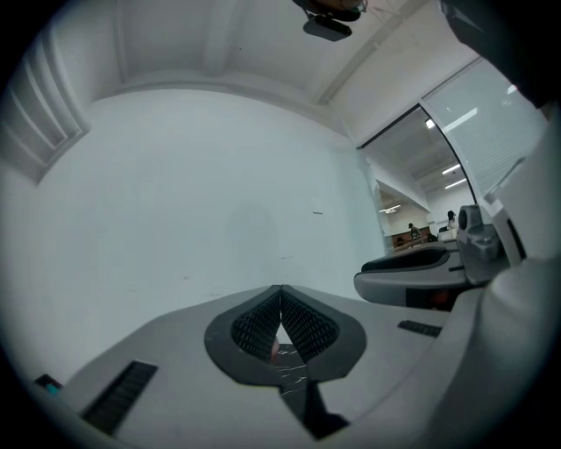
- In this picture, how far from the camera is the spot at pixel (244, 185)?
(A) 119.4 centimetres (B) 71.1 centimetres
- B
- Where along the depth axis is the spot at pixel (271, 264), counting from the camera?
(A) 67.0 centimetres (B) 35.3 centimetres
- A
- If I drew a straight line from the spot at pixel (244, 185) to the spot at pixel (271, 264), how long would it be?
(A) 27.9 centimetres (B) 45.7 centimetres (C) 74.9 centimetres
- B
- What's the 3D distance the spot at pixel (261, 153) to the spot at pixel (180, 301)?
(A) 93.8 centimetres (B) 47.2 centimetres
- A
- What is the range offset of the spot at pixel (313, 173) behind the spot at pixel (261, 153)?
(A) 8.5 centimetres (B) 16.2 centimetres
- B
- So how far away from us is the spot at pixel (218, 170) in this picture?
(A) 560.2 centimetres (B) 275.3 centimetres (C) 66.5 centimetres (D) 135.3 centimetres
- C
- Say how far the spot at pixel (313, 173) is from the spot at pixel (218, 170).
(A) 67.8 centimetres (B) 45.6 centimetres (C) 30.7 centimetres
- A
